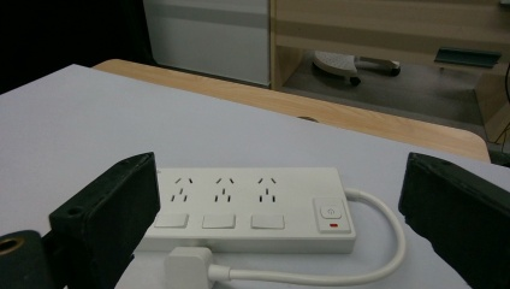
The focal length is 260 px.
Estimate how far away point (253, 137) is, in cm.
36.7
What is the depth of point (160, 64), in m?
1.870
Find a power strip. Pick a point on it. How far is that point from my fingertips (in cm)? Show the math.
Where the fingertips would meet: at (275, 159), depth ≈ 11.2 cm
Power strip: at (236, 210), depth ≈ 24.7 cm
Forward = object depth − fingertip depth = 24.7 − 11.2 = 13.5 cm
Right of the fingertips ≈ -2.6 cm
Down from the fingertips ≈ 5.6 cm
Total distance = √(forward² + right² + down²) = √(13.5² + (-2.6)² + 5.6²) = 14.8 cm
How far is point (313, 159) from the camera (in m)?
0.329
